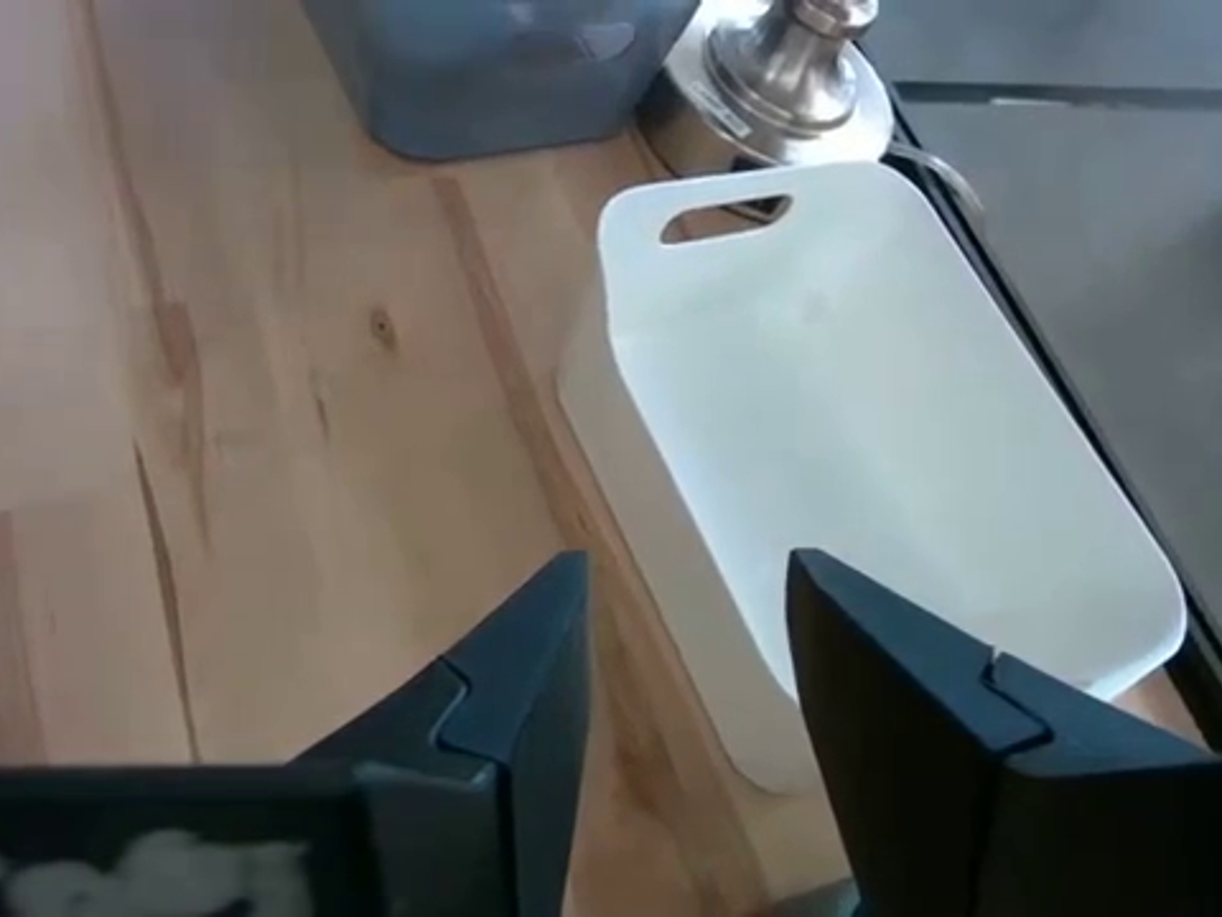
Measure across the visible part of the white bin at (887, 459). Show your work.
Real span ~ 15.2 cm
Edge pixels: (634, 557), (1036, 364)
Apparent span = sqrt((1036 - 634)**2 + (557 - 364)**2) = 446 px
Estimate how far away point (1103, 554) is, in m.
0.274
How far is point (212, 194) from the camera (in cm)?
30.0
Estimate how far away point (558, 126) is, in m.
0.349
